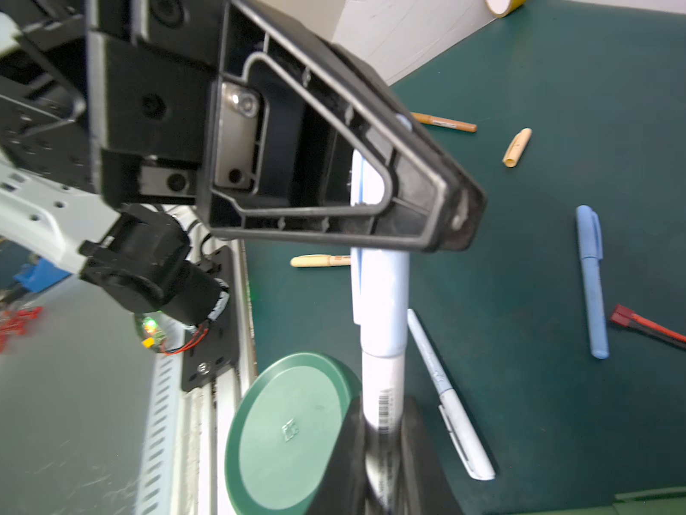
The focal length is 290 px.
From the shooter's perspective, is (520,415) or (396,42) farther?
(396,42)

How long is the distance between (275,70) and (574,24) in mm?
634

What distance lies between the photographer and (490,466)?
19.1 cm

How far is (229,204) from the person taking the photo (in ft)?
0.32

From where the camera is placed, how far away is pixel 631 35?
14.08 inches

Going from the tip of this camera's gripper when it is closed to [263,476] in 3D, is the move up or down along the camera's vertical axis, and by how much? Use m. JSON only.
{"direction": "down", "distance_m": 0.058}

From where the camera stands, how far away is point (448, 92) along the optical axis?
47.4 cm

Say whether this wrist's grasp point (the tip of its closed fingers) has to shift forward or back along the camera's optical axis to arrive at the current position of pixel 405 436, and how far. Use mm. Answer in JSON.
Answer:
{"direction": "back", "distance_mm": 21}

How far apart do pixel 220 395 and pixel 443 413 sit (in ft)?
0.80

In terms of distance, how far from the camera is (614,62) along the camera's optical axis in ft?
1.13

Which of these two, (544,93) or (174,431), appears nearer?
(174,431)

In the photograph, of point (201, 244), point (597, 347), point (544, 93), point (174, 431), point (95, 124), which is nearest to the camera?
point (95, 124)

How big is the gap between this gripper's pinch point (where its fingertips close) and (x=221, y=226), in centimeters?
7.7

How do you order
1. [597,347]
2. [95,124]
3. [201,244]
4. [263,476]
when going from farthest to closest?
[201,244]
[597,347]
[263,476]
[95,124]

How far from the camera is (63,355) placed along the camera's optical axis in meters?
0.52

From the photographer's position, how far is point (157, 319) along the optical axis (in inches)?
17.31

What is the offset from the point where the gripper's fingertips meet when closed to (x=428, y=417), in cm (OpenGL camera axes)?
(5.8, -7.5, -13.8)

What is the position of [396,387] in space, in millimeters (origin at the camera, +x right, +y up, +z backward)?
(16, -35, -83)

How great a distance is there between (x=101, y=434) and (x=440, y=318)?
1.362 ft

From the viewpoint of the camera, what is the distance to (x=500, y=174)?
1.087 feet

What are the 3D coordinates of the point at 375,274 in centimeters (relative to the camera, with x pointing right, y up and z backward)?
(0.9, -0.4, -7.5)

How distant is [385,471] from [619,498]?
0.627 ft

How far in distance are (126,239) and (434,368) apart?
1.035ft

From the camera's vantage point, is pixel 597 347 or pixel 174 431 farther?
pixel 174 431

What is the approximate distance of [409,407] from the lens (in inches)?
3.32

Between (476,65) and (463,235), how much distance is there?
0.56 meters

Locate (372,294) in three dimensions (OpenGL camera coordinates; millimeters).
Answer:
(8, -9, -76)
